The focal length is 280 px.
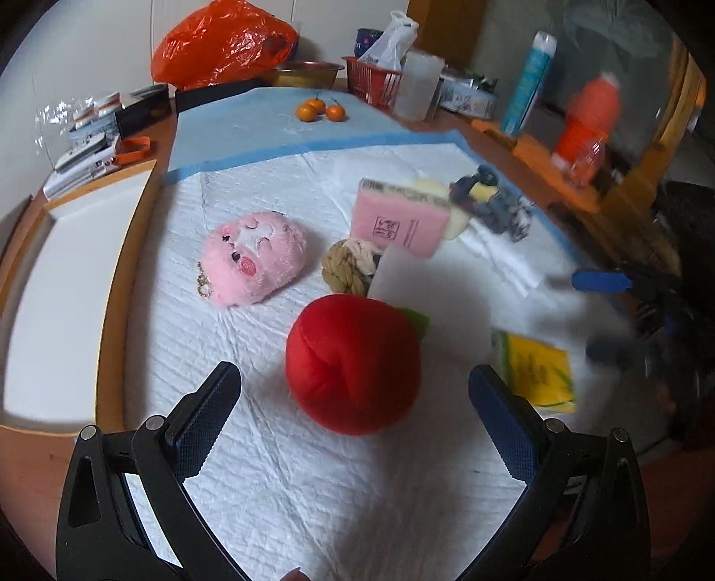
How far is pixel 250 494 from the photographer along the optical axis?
0.330 feet

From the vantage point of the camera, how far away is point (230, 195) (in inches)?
8.58

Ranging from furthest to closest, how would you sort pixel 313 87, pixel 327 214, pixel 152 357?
pixel 313 87
pixel 327 214
pixel 152 357

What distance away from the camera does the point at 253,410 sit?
0.127 metres

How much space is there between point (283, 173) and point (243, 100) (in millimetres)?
283

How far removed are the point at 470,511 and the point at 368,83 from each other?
0.676 meters

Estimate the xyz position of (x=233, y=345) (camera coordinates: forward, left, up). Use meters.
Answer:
(0.146, 0.069, -0.030)

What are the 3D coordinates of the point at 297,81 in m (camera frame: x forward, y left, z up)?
(0.434, 0.116, 0.432)

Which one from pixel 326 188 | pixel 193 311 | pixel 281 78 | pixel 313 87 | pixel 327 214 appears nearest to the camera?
pixel 193 311

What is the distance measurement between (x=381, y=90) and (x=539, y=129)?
60.2 cm

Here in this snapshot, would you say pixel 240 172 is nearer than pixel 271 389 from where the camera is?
No

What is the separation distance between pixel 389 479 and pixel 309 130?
1.269 ft

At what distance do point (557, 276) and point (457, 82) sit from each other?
0.610 m

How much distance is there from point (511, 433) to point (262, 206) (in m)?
0.229

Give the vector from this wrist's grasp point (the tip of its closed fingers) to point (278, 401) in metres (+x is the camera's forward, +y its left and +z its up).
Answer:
(0.003, 0.040, -0.023)

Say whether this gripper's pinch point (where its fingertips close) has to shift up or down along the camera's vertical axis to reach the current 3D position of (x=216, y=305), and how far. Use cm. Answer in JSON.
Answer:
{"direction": "up", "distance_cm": 2.7}

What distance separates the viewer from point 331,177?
0.263 metres

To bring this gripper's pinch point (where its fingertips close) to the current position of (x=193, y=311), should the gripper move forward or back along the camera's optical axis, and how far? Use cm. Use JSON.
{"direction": "forward", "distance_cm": 2.0}

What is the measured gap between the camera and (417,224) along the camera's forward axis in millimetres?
203

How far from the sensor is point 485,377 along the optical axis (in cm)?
9.2

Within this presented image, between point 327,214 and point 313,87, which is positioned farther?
point 313,87

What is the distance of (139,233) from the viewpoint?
6.57 inches

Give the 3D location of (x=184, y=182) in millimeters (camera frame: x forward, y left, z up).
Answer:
(219, 168, 108)

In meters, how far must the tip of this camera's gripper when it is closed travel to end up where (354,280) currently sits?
0.061

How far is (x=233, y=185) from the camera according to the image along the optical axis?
227 mm

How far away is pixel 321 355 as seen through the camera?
10.8cm

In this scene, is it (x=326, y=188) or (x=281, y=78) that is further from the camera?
(x=281, y=78)
